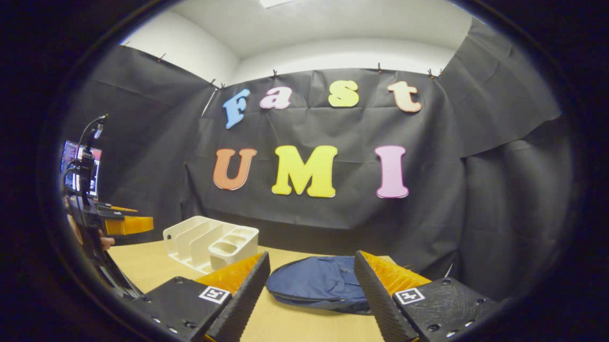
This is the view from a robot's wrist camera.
Does pixel (x=344, y=84) or pixel (x=356, y=197) sit farther from the camera?
Answer: pixel (x=344, y=84)
Depth reading at pixel (x=309, y=229)? (in cm)
Answer: ~88.1 cm
Depth reading at pixel (x=205, y=124)? (in cm)
Answer: ~147.4 cm
